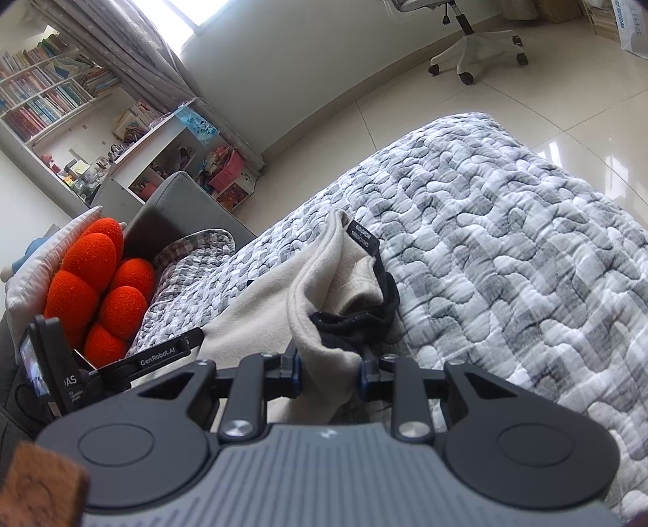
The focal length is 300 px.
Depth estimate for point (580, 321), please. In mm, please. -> Roughly 104 millimetres from the viewpoint.
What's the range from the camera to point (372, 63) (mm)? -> Roughly 1600 millimetres from the viewpoint.
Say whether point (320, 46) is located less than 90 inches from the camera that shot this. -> Yes.
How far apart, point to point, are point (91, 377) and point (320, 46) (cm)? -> I get 201.3 centimetres.
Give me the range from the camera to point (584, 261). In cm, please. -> It's roughly 11.5 centimetres from the lens.
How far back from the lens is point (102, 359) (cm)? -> Looks like 46.2 centimetres.
